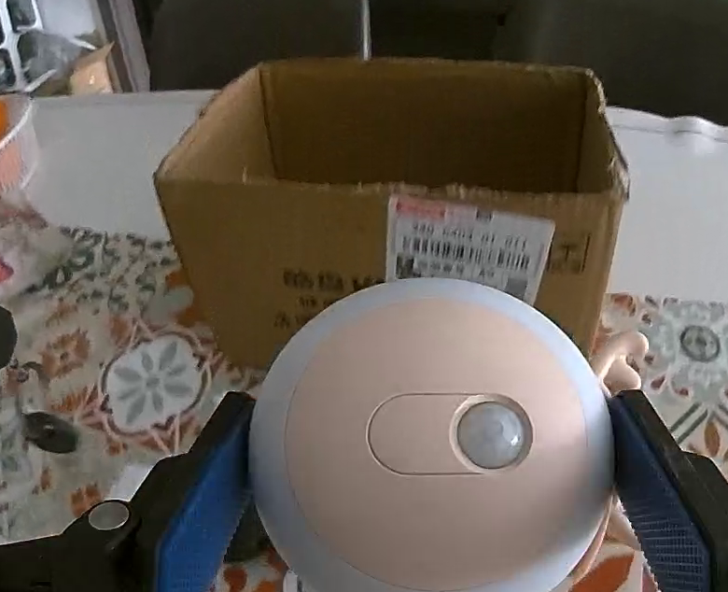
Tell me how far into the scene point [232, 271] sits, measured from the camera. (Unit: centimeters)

31.9cm

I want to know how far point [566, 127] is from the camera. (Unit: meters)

0.352m

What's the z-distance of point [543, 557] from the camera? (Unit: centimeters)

9.2cm

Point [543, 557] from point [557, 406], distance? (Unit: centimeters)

2.8cm

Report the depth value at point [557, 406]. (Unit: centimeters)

9.9cm

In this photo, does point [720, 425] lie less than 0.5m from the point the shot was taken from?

yes

